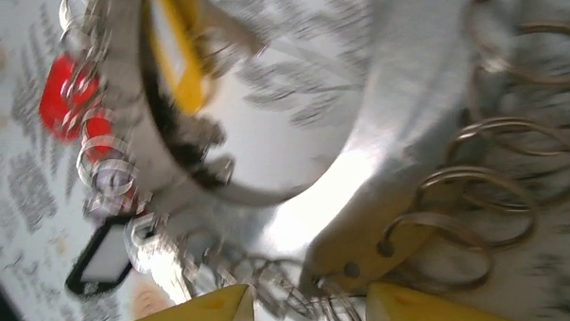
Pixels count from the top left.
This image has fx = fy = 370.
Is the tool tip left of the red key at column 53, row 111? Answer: no
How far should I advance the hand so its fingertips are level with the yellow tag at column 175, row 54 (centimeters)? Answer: Roughly 5.3 centimeters ahead of the tips.
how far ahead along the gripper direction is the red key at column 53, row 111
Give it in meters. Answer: Roughly 0.107 meters ahead of the tips.
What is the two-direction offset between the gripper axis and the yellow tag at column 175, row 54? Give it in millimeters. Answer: Shift 43 millimeters to the left and 52 millimeters up.
